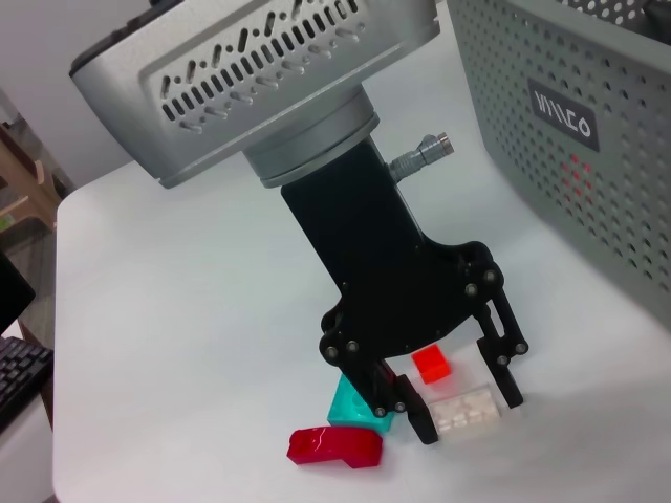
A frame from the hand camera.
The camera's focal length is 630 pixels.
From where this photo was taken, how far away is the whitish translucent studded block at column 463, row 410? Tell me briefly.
Approximately 0.318 m.
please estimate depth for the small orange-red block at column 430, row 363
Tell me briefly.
0.333 m or so.
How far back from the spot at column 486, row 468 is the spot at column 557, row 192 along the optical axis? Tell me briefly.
0.050 m farther.
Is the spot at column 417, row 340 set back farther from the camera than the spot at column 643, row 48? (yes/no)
Yes.
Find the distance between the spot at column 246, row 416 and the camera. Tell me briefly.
Close to 0.367 m.
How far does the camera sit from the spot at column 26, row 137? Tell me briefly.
Somewhere near 3.034 m.
